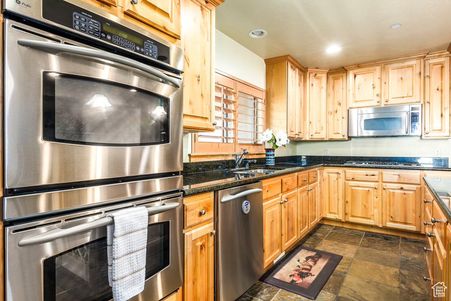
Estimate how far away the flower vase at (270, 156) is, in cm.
317.2
